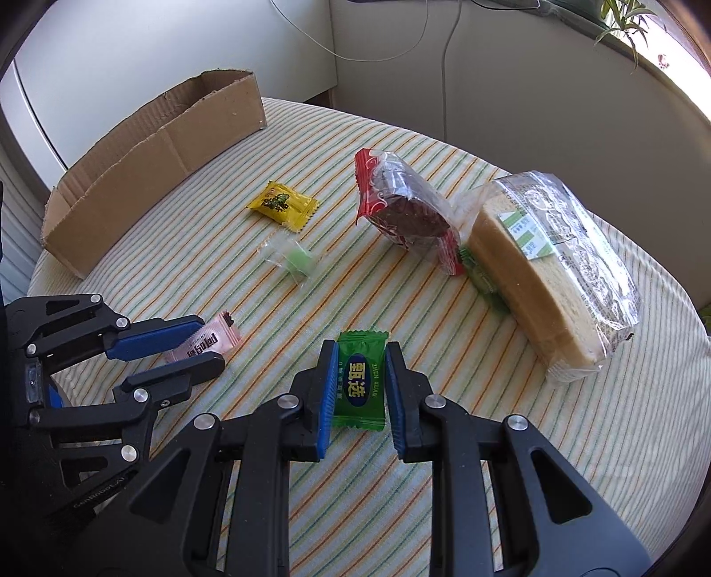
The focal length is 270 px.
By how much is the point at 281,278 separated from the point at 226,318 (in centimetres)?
3.9

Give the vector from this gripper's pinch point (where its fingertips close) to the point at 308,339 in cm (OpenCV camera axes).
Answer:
(-2.5, -0.7, 0.5)

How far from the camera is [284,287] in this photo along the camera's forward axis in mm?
149

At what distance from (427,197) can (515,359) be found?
93 millimetres

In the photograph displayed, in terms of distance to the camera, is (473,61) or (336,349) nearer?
(336,349)

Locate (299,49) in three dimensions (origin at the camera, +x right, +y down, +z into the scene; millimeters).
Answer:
(-125, -505, 428)

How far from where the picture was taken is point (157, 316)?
5.59 inches

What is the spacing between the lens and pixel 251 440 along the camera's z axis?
60 mm

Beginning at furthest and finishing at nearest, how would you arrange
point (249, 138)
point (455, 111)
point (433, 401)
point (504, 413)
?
1. point (455, 111)
2. point (249, 138)
3. point (504, 413)
4. point (433, 401)

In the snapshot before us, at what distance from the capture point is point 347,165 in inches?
7.78

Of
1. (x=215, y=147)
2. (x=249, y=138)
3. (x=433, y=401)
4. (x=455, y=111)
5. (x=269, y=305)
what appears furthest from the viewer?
(x=455, y=111)

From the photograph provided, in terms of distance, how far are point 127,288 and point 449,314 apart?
221 millimetres

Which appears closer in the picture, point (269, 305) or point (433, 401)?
point (433, 401)

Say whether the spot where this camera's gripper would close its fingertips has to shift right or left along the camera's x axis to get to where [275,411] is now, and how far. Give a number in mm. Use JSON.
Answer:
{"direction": "left", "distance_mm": 25}

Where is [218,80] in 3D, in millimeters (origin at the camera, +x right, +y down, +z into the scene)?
(-175, -253, 245)

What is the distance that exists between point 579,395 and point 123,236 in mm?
363

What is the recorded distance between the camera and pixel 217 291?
0.15m

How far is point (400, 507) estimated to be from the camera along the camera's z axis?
0.09m

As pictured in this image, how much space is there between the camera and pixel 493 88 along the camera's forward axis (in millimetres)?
370

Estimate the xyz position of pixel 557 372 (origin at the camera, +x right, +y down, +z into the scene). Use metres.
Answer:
(0.092, 0.042, 0.096)

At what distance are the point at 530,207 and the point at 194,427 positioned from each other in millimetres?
173

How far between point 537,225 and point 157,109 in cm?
43.3

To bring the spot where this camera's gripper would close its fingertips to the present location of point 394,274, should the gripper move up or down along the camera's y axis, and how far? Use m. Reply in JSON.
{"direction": "up", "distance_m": 0.040}

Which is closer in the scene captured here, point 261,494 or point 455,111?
point 261,494

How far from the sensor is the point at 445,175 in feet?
0.62

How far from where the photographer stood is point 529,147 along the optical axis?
1.359 ft

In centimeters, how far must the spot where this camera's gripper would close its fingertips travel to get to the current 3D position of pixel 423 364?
3.1
